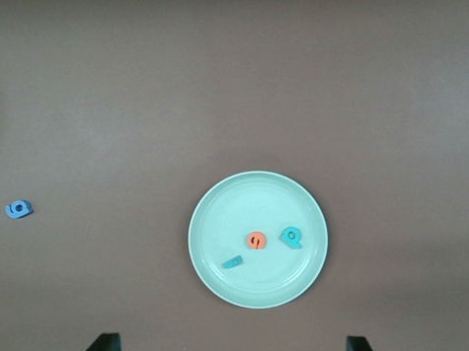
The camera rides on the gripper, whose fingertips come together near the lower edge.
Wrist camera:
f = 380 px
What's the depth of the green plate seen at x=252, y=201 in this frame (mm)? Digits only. 559
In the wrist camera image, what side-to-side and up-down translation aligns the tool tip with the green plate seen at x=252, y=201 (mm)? 0 to the right, 20 up
